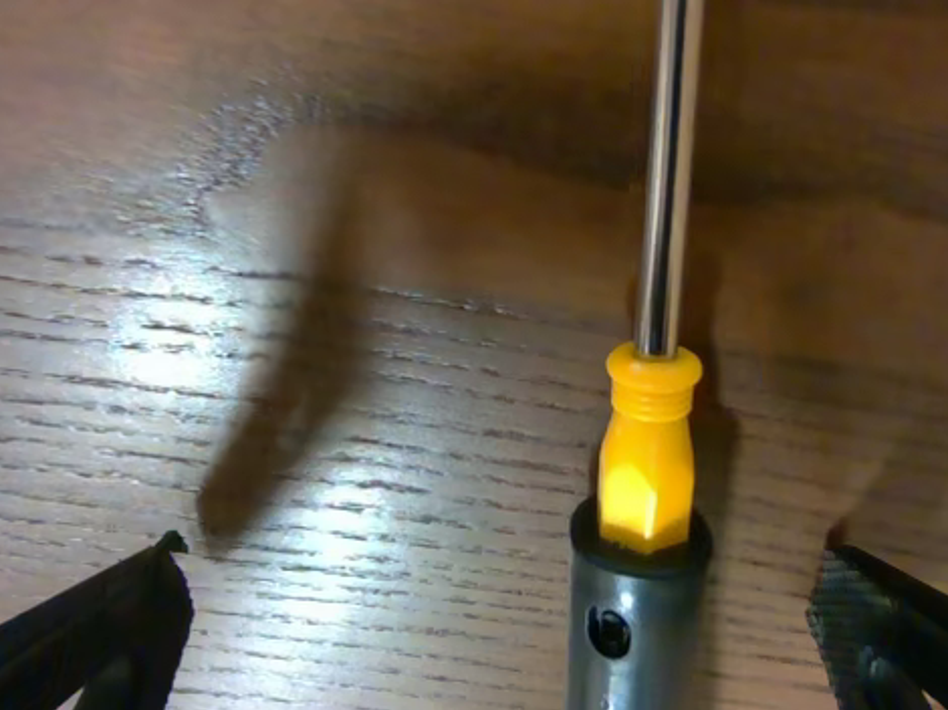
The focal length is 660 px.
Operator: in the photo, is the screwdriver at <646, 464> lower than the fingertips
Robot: no
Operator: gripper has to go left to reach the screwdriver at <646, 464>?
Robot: no
